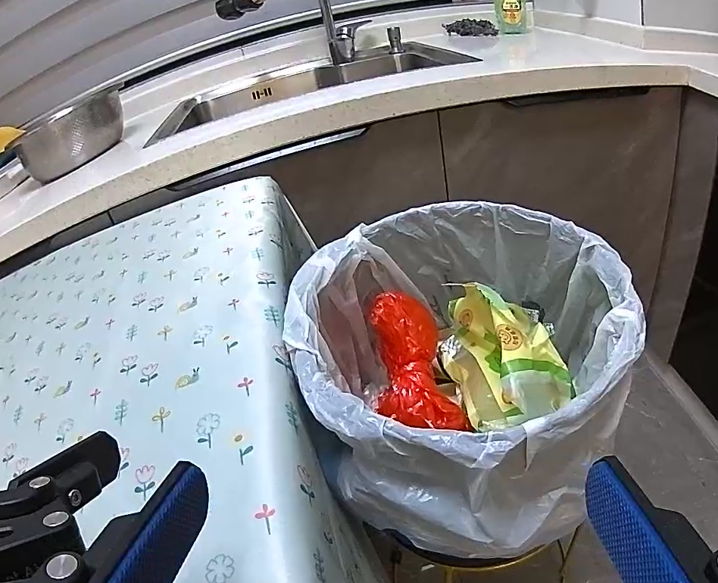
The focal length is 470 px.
viewer distance to the lined trash bin at x=616, y=313: 0.28 m.
viewer distance to the yellow-green snack wrapper at x=508, y=357: 0.29 m.
viewer distance to the red plastic bag at x=406, y=348: 0.38 m.
